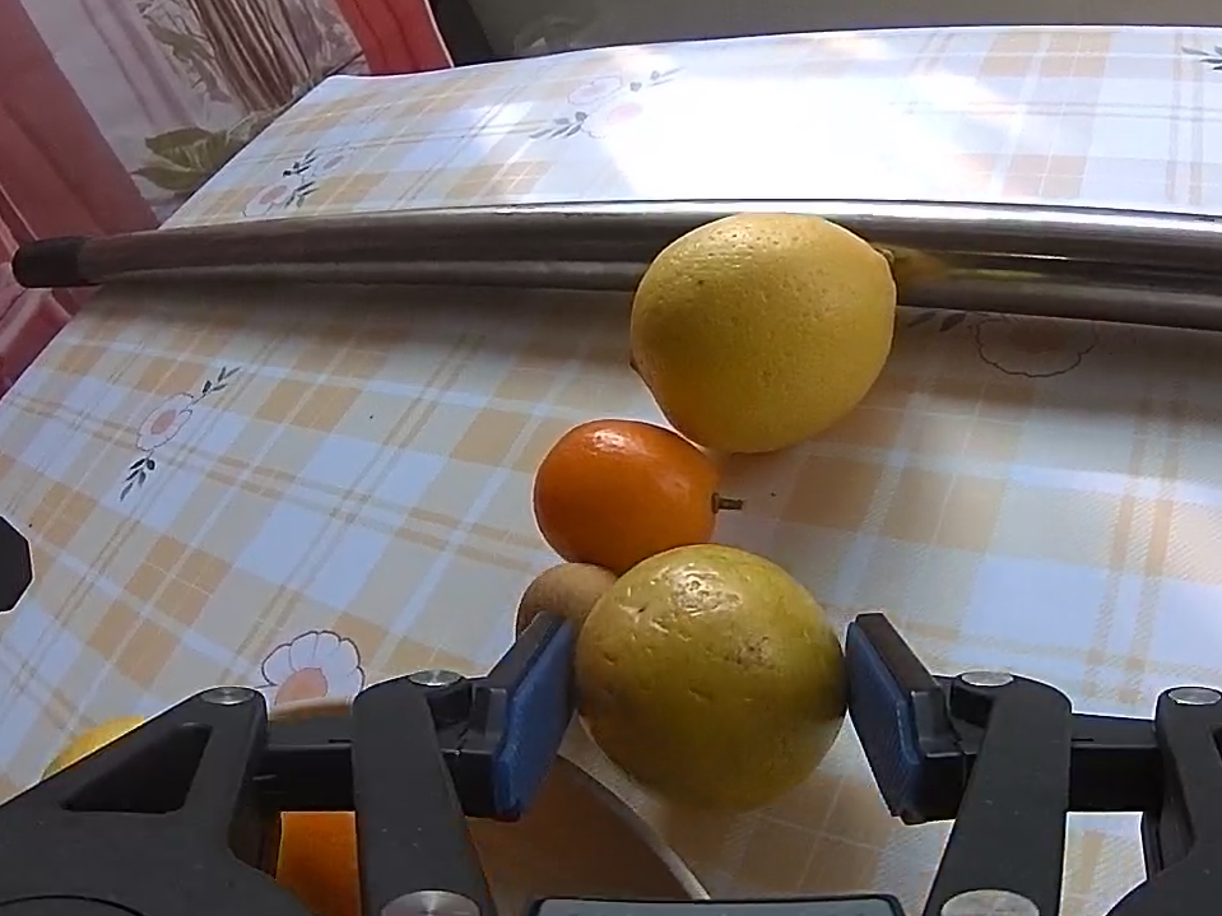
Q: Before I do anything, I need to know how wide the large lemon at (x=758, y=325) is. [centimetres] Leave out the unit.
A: 5.9
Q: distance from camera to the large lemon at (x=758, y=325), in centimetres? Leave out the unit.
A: 20.1
